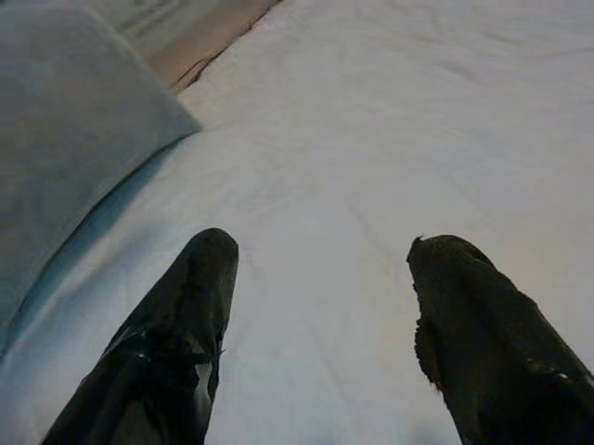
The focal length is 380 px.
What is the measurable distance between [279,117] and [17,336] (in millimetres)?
368

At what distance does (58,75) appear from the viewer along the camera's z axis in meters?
0.366

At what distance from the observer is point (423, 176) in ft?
1.200

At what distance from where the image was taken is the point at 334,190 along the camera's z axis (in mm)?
372

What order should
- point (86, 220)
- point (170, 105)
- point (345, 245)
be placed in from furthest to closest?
point (170, 105), point (86, 220), point (345, 245)

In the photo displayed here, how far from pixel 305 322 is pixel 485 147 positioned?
0.264 meters

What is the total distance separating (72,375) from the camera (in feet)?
0.912

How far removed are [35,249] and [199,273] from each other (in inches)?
14.01

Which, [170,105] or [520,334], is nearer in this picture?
[520,334]

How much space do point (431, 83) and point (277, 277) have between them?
35.8 centimetres

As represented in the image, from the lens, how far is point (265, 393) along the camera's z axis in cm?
24.2

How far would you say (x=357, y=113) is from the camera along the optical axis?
473mm

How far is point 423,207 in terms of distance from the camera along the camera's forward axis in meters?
0.336

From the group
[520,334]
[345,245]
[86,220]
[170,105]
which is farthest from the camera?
[170,105]

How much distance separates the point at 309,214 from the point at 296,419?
178mm

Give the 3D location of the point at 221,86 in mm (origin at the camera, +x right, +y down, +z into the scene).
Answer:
(-122, -218, 610)

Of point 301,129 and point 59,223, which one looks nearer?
point 59,223

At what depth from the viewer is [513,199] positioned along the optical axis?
1.062 ft

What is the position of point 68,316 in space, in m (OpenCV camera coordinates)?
(-0.191, 0.082, 0.311)

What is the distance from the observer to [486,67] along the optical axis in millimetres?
503

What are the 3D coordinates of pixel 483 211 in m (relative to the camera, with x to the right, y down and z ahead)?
(0.162, -0.006, 0.320)

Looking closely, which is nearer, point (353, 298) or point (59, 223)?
point (353, 298)

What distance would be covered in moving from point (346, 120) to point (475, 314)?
42.2cm
